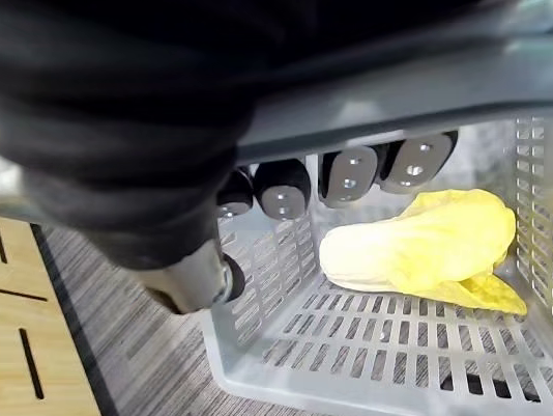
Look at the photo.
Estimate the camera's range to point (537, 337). 23.0 centimeters.
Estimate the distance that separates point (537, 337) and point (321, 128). 27.7 centimeters.
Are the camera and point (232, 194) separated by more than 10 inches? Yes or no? No.
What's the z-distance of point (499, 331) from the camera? 24.3 centimeters.
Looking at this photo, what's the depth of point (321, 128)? 6.8 centimeters.
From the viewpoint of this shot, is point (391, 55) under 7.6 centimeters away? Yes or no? Yes.
